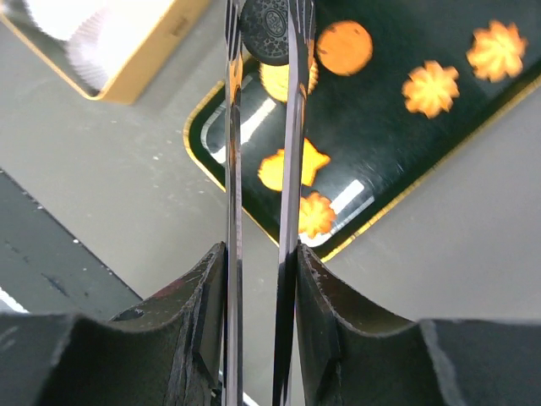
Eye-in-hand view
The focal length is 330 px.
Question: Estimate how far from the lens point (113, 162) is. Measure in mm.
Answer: 341

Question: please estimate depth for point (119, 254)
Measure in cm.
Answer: 36.4

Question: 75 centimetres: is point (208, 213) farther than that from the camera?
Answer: No.

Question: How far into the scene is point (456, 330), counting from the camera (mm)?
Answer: 33

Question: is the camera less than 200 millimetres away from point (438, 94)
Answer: No.

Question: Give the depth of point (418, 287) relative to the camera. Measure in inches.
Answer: 13.0

